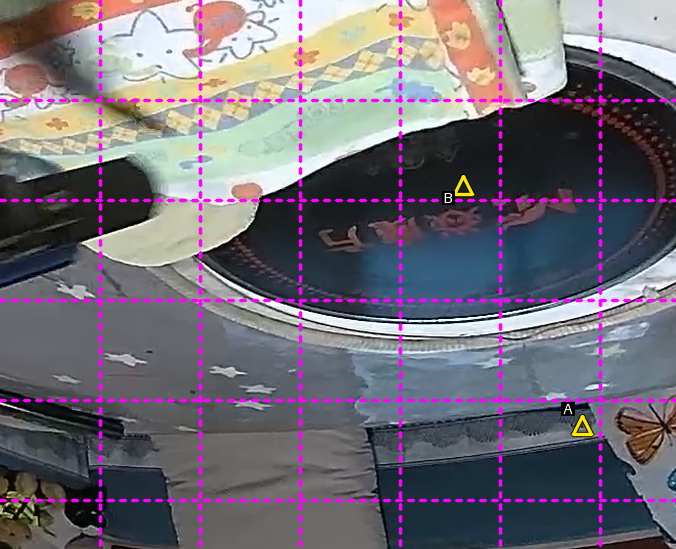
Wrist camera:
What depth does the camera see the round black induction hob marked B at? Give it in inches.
about 11.7 inches

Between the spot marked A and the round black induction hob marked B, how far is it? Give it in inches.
about 63.9 inches

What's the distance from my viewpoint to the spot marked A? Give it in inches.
about 69.7 inches

